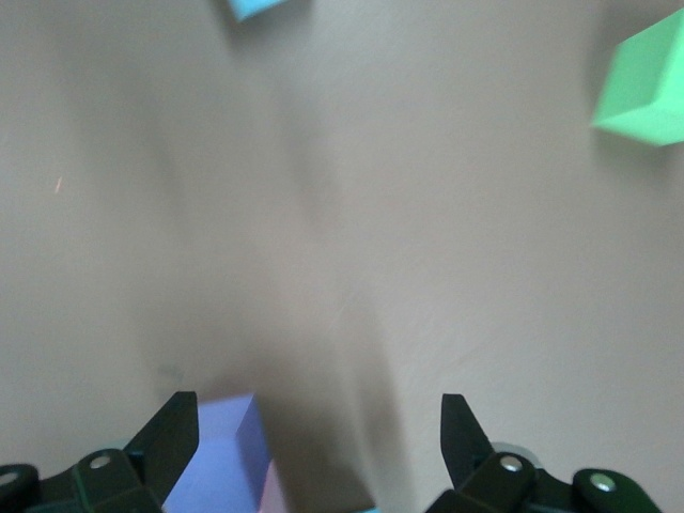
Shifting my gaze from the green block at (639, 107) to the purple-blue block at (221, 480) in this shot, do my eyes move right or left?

Left.

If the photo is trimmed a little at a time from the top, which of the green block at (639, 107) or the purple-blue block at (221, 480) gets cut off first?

The green block.

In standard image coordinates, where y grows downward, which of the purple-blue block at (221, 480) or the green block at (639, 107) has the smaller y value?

The green block.

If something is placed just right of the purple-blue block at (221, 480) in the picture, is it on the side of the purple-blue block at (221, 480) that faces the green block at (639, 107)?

Yes.

